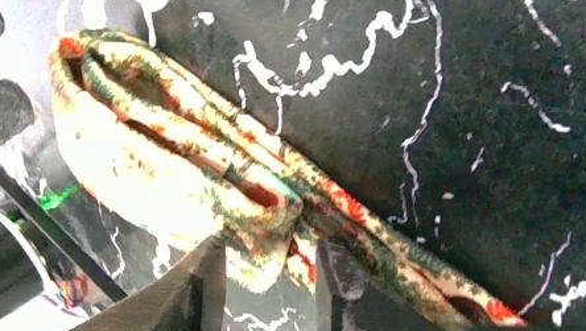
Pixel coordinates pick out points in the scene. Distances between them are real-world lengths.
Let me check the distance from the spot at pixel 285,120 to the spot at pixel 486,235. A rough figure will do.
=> 6 cm
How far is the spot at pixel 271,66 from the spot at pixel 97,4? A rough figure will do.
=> 8 cm
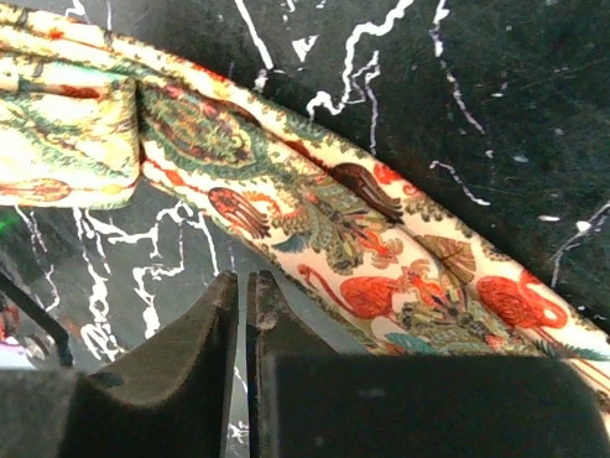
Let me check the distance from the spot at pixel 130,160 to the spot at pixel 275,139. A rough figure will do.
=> 3 cm
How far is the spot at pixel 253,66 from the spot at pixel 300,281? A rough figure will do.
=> 5 cm
